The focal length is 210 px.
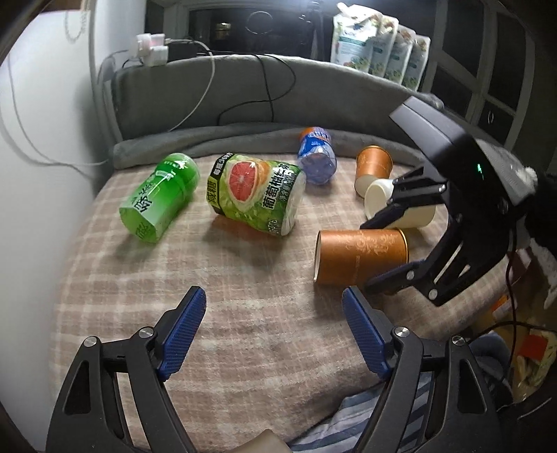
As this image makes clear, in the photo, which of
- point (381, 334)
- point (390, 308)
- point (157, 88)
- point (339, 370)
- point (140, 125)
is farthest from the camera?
point (140, 125)

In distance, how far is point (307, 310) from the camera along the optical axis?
0.656ft

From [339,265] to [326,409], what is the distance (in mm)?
133

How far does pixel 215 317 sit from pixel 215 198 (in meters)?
0.128

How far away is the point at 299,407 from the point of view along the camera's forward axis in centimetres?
13.4

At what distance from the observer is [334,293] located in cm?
21.5

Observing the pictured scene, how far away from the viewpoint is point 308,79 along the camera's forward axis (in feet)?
1.138

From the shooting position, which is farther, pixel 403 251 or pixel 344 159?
pixel 344 159

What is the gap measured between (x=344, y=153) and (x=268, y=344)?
40.9cm

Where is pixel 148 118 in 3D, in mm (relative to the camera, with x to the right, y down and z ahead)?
(-263, -235, 343)

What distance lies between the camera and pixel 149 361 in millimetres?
56

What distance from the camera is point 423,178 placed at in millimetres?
171

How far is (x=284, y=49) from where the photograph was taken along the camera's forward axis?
85.4cm

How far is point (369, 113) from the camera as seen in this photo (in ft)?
1.358

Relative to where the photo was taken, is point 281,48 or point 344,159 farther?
point 281,48

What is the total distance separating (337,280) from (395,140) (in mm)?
486

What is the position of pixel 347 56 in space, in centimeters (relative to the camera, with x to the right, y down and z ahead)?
(18.8, -46.3, 39.9)
